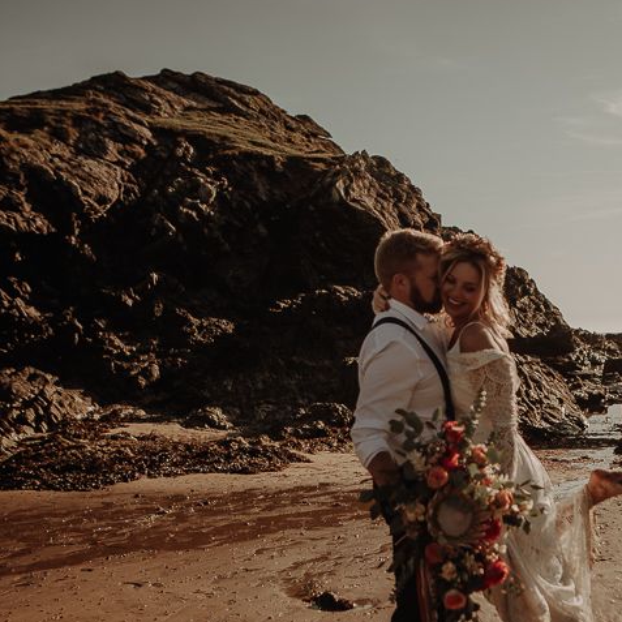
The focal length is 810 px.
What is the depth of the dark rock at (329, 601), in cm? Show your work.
Opposite edges: (310, 598), (355, 607)
Physical span ≈ 34.5 cm
Apparent span = sqrt((355 - 310)^2 + (607 - 598)^2) = 46 px
Depth = focal length * physical span / apparent span = 810 * 34.5 / 46 = 607.5 cm
